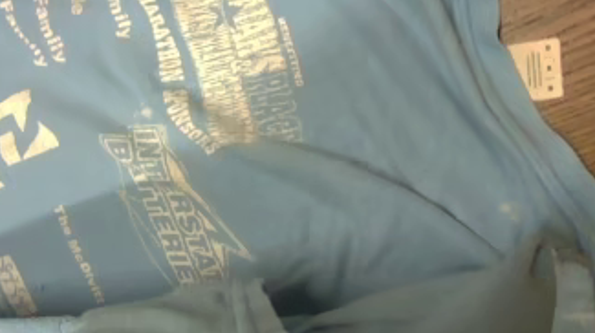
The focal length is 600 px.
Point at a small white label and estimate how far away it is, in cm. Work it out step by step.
Position in the image: (537, 53)
Edge pixels: (533, 43), (542, 99)
Span in pixels = √((542 - 533)² + (99 - 43)²) = 57 px
Physical span ≈ 2.5 cm
Distance from the camera = focal length × physical span / span in pixels = 600 × 2.5 / 57 = 26.3 cm
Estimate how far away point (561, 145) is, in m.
0.268
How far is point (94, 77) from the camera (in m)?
0.328
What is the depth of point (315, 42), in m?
0.290
